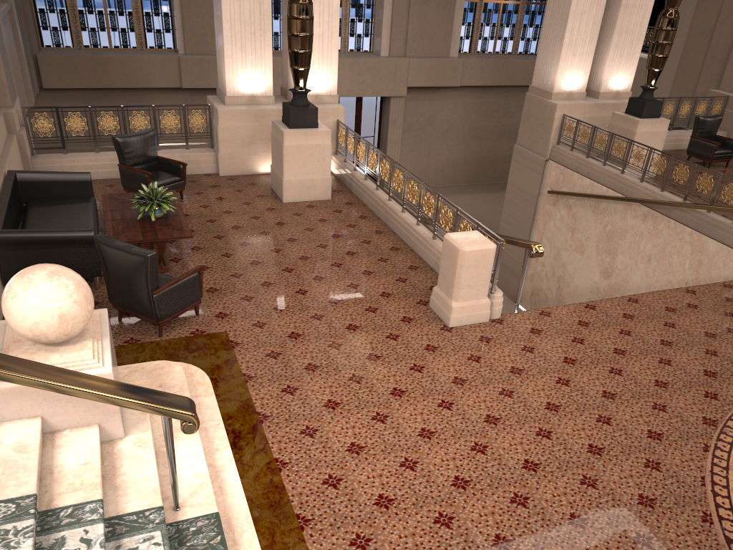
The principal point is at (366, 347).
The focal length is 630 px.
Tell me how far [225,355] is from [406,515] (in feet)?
7.48

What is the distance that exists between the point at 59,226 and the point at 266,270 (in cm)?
216

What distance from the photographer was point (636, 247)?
9849 millimetres

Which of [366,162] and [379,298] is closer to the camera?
[379,298]

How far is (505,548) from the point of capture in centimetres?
385

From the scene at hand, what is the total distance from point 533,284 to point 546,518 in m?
9.01

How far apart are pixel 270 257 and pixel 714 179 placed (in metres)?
8.39

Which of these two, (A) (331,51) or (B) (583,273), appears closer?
(A) (331,51)

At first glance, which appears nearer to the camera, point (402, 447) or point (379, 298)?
point (402, 447)

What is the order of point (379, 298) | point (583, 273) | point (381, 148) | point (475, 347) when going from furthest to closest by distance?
point (381, 148), point (583, 273), point (379, 298), point (475, 347)

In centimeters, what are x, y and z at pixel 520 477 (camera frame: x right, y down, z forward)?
(107, 90, 439)

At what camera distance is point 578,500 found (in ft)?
13.9

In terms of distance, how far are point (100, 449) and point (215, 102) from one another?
715cm

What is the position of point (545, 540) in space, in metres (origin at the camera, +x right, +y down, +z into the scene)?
(1.11, 1.20, 3.93)

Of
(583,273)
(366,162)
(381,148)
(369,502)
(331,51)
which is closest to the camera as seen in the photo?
(369,502)

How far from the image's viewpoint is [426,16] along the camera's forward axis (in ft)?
53.6

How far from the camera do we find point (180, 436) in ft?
14.1

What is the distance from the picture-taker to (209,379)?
5.13 m

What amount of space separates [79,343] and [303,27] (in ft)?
18.6

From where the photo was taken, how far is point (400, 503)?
13.5 ft

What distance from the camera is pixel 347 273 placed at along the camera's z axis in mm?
6966

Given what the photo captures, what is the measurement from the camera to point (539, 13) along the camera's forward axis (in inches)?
712

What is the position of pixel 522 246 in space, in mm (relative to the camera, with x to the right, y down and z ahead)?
(1496, -967, 6060)
